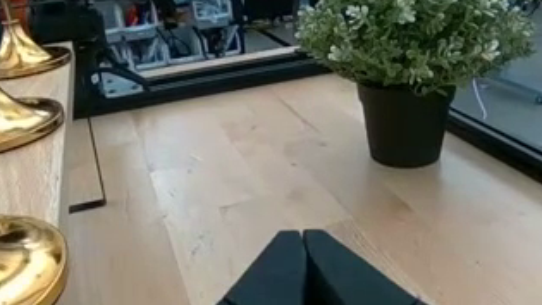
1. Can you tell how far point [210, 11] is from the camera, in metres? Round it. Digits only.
2.46
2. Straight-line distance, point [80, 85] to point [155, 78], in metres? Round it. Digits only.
0.12
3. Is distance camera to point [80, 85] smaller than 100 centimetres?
Yes
